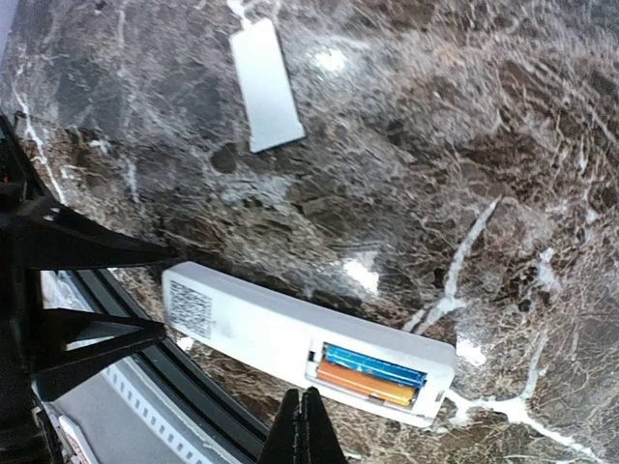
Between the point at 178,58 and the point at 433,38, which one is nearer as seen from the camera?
the point at 433,38

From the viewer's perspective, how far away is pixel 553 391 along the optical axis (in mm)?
109

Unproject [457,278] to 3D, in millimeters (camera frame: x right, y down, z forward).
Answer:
(64, 19, 124)

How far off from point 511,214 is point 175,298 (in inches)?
6.40

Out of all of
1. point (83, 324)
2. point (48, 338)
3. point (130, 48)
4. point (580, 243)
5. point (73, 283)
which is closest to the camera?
point (580, 243)

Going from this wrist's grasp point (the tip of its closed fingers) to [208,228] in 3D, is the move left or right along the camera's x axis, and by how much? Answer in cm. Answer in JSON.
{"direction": "left", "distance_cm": 5.0}

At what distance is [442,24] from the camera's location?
106 millimetres

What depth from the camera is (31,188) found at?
0.277 meters

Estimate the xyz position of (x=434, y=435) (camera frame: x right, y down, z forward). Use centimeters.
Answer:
(6.9, 10.4, 13.9)

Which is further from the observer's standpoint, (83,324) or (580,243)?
(83,324)

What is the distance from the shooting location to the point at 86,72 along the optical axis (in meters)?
0.204

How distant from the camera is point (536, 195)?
0.342 ft

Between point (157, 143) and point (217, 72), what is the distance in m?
0.058

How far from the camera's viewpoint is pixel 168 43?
0.164m

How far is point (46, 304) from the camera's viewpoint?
0.987 ft

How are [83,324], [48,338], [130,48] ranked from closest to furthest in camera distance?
[48,338], [83,324], [130,48]

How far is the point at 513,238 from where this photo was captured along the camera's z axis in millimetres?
111

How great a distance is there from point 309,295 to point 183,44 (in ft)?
0.505

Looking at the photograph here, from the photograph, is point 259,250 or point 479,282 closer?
point 479,282

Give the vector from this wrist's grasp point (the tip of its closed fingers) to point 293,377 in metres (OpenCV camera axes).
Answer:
(-0.004, 0.014, 0.047)

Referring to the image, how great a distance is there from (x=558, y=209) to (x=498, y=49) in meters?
0.066

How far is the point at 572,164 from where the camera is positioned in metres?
0.095

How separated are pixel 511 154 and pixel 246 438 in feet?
0.742

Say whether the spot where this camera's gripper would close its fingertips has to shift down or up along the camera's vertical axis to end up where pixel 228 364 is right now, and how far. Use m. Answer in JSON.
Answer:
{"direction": "down", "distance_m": 0.028}

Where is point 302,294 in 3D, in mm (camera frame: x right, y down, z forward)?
(1, 29, 156)

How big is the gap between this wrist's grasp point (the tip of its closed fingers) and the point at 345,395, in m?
0.046

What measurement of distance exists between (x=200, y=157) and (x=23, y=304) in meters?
0.115
